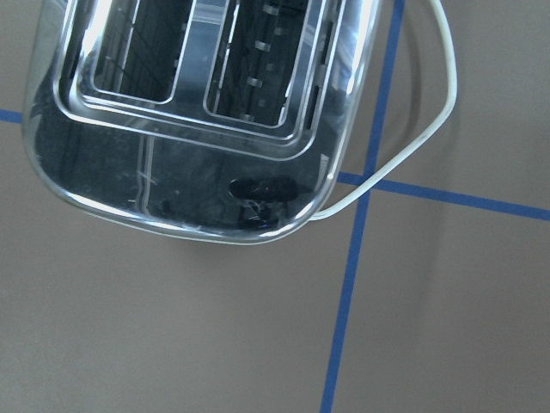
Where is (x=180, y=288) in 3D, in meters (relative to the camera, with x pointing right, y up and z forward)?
(-0.085, -0.073, 0.362)

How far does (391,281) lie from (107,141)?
0.278 m

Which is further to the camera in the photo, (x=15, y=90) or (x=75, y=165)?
(x=15, y=90)

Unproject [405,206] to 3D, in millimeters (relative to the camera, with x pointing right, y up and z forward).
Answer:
(120, 1, 368)

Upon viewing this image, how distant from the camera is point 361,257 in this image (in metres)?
0.366

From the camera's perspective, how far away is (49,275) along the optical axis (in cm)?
36.0

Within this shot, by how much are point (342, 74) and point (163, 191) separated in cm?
9.9

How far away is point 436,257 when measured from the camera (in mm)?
367

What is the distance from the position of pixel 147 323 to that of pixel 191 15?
0.893 feet

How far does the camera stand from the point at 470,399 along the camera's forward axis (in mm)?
364

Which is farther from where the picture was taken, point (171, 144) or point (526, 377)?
point (526, 377)

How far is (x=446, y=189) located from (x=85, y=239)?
334 mm

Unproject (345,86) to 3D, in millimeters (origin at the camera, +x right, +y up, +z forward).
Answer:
(33, 57, 187)

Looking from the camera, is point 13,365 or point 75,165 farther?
point 13,365

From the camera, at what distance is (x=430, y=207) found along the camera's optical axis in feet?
1.210

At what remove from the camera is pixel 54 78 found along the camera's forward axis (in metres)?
0.182

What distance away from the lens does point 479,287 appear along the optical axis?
0.367 metres

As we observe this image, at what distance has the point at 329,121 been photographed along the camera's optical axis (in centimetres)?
18.6

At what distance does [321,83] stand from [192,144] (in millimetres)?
66

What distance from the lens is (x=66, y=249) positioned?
361 millimetres

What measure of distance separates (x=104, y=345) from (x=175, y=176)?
9.83 inches
